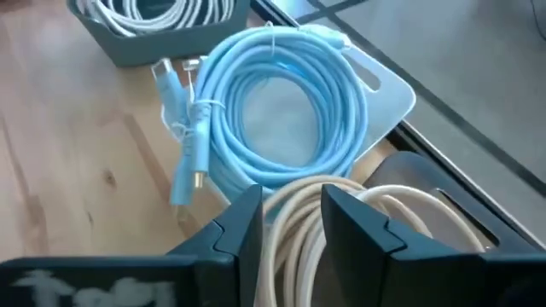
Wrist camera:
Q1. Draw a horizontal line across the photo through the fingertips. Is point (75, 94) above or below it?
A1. above

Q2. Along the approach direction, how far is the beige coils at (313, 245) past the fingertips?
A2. 3.9 centimeters

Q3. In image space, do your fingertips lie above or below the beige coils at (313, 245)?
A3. above

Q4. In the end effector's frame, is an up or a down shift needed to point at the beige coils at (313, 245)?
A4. down

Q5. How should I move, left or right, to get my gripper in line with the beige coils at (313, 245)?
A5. right

